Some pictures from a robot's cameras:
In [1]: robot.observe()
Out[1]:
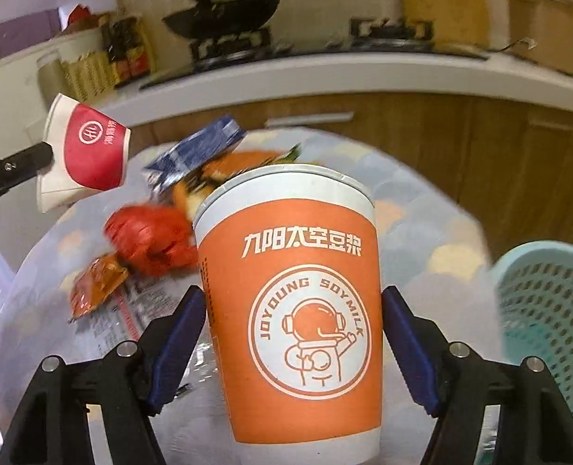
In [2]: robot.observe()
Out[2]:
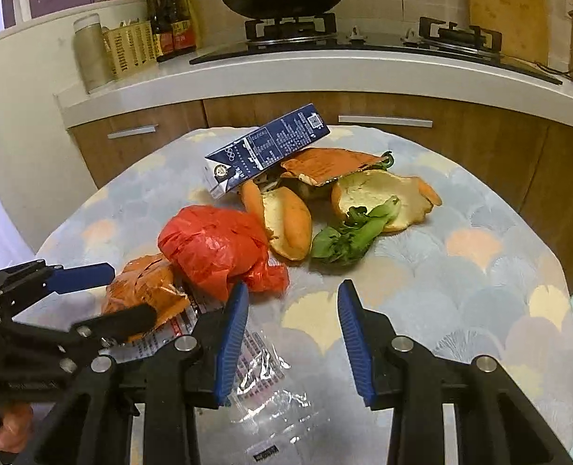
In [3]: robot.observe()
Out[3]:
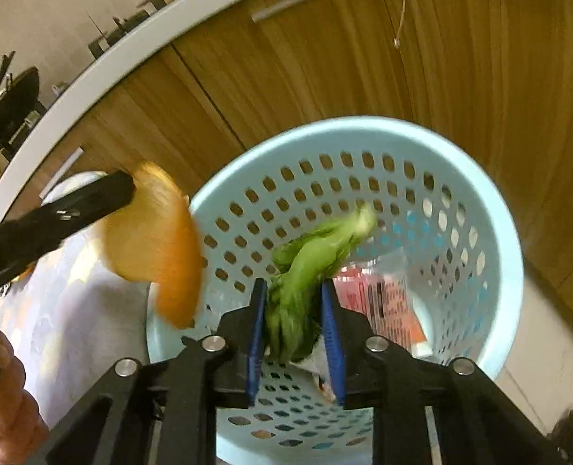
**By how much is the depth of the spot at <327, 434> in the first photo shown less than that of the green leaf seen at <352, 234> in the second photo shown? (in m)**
0.135 m

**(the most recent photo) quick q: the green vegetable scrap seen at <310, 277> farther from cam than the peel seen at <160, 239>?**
no

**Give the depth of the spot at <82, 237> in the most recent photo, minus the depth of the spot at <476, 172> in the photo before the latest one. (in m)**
-0.174 m

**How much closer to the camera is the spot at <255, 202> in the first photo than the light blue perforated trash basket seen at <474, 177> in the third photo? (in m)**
0.039 m

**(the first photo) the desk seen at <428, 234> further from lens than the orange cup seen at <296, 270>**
yes

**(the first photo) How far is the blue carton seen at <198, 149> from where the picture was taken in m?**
0.315 m

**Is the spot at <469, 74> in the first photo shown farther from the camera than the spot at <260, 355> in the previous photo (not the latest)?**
yes

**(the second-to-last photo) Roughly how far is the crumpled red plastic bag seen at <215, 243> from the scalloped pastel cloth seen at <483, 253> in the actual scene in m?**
0.218 m

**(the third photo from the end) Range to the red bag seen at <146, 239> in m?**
0.219 m

